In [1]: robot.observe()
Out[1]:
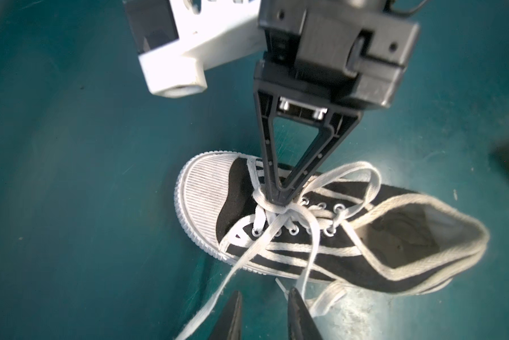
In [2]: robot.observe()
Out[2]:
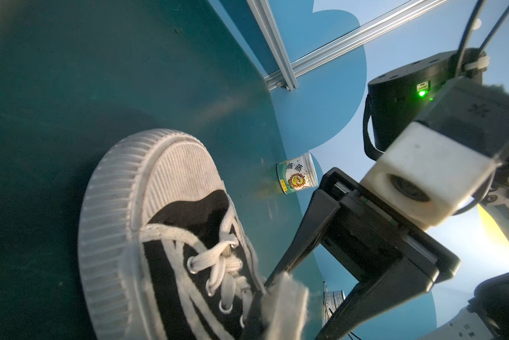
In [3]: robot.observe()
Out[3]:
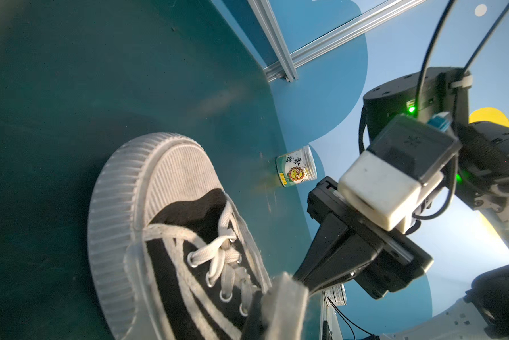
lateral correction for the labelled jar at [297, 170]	3.3 in to the right
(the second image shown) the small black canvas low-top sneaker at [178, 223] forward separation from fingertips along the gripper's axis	0.8 in
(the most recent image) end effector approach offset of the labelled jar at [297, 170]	14.0 in
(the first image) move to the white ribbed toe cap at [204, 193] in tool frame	1.9 in to the left; 0.4 in up; 3.1 in forward
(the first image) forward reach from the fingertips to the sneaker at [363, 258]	1.3 in
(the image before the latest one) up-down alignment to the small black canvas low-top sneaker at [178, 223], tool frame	1.0 in up
